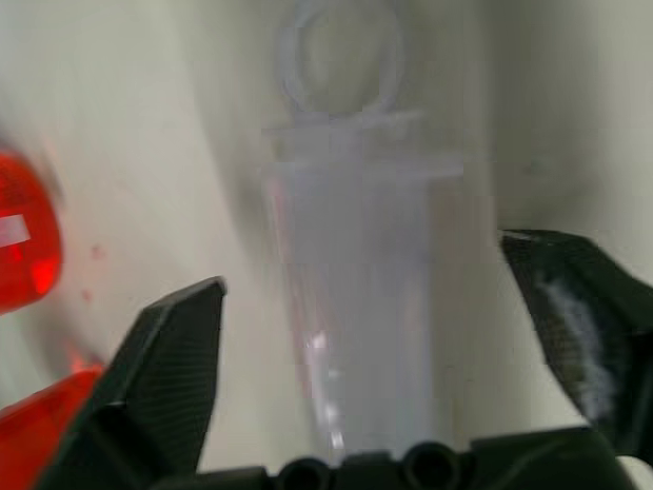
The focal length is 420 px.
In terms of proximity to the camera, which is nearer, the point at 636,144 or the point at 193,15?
the point at 636,144

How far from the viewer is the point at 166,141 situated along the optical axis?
145 millimetres

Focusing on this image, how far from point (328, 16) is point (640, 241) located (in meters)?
0.09

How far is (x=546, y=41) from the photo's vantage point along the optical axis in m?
0.09

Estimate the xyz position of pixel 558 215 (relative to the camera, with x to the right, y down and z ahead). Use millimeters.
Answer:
(53, -7, 95)

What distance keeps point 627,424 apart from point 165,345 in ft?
0.25

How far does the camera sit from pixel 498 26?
90 millimetres

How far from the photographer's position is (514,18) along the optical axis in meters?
0.09

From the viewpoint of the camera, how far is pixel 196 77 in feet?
0.43

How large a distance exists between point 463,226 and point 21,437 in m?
0.23

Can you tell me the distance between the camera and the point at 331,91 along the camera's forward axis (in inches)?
4.24

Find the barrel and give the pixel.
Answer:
[355,269]

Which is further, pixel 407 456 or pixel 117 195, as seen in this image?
pixel 117 195

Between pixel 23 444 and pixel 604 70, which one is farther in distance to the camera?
pixel 23 444

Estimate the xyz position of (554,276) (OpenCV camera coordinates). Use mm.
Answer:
(42, 6, 77)

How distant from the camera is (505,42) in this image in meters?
0.09

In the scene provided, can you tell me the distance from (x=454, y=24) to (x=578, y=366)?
76 millimetres

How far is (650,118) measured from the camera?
3.32 inches
